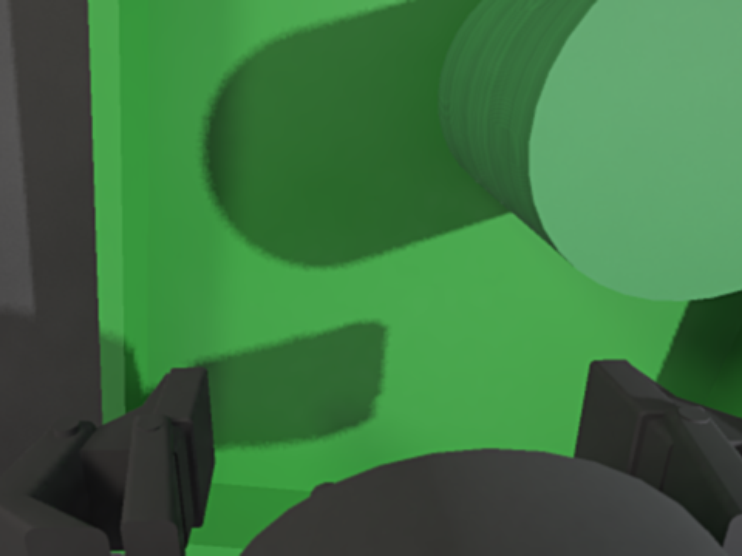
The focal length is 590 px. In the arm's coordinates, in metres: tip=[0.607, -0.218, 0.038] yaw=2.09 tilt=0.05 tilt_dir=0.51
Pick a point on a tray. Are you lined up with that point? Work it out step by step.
Tray: at (348, 257)
Going straight down, the gripper lands at: (368, 311)
Error right in the image ~ -0.007 m
Error up in the image ~ 0.019 m
Image right, in the arm's axes = (cos(yaw), sin(yaw)) = (cos(2.09), sin(2.09)) = (-0.496, 0.868)
Image up, in the arm's axes = (-sin(yaw), cos(yaw)) = (-0.868, -0.496)
Move = error right * image right + error up * image up = -0.007 * (-0.496, 0.868) + 0.019 * (-0.868, -0.496) = (-0.013, -0.015) m
New position = tip + move = (0.607, -0.218) + (-0.013, -0.015) = (0.594, -0.233) m
Length of the move = sqrt((-0.013)**2 + (-0.015)**2) = 0.01985 m
Lined up (within 0.02 m)? 0.01985 < 0.02, so yes
